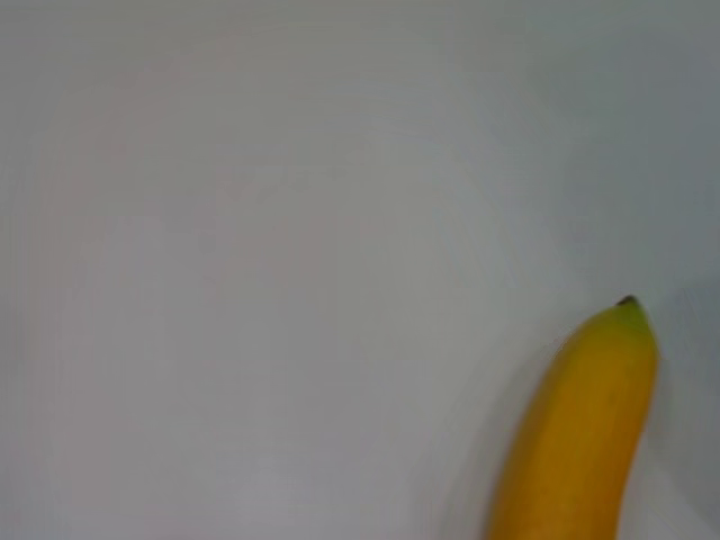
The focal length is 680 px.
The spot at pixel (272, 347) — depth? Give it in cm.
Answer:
26 cm
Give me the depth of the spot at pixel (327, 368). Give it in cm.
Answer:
25 cm
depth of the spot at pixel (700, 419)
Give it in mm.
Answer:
244 mm
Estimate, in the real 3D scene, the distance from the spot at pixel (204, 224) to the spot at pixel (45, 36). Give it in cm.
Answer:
17 cm
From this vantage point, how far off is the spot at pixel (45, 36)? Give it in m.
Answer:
0.37 m
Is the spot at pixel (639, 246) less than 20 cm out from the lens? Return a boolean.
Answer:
false
